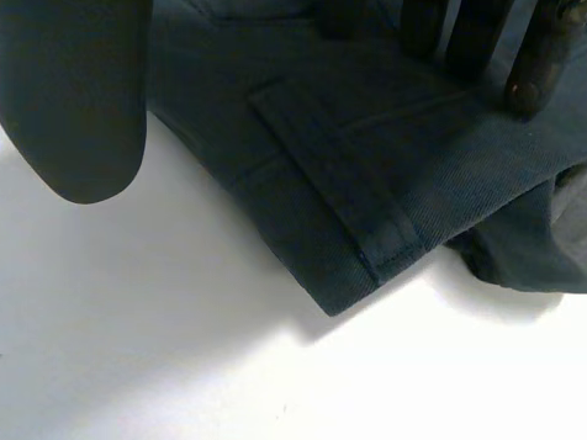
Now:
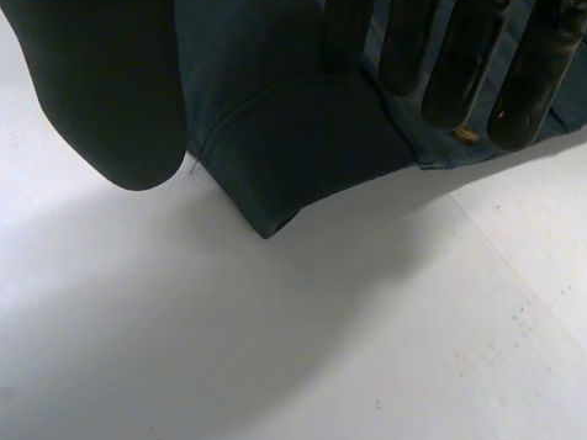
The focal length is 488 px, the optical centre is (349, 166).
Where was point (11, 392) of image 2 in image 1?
out of view
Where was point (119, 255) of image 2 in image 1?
out of view
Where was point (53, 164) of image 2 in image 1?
out of view
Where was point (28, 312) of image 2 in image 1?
out of view
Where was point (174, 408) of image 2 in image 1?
out of view
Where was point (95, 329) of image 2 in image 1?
out of view
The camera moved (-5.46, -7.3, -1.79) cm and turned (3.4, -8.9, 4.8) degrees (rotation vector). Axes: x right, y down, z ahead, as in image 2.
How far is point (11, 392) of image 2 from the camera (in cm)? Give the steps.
Match in image 1: out of view, so can't triangulate
Depth by eye ≈ 11.5 cm
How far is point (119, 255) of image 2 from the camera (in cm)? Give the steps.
Match in image 1: out of view, so can't triangulate
Depth by eye ≈ 14.5 cm
